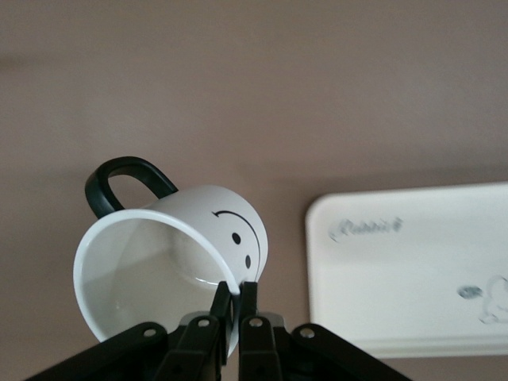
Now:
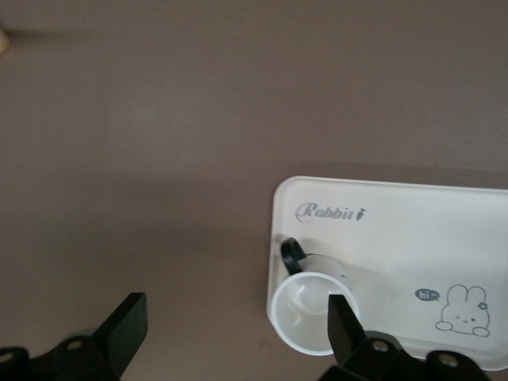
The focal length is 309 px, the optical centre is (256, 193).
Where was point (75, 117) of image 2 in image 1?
[47, 161]
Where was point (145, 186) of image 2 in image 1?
hidden
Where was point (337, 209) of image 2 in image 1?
[373, 222]
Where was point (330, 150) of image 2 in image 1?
[358, 162]
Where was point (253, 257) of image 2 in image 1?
[288, 285]
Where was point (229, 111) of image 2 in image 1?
[240, 133]
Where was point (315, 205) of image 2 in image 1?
[349, 221]
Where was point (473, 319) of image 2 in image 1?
out of view
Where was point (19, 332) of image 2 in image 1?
out of view
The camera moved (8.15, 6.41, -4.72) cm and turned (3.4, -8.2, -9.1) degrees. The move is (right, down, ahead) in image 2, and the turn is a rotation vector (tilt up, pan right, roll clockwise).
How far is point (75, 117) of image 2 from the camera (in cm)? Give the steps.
Match in image 1: (47, 161)
Lens distortion: small
With the camera's turn undone = (47, 161) rotated by (-3.4, 8.2, 9.1) degrees = (113, 155)
Parallax in x = 113 - 75 = 38 px
Pixels from centre = 113 - 256 = -143 px
Depth = (focal length · move right - pixels from centre · move ahead) / parallax = (309 · 8.15 - (-143) · (-4.72)) / 38 = (2518.35 - 674.96) / 38 = 1843.39 / 38 = 48.5 cm
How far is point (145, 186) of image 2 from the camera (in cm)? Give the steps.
Match in image 1: hidden, so can't triangulate
Depth ≈ 46.4 cm
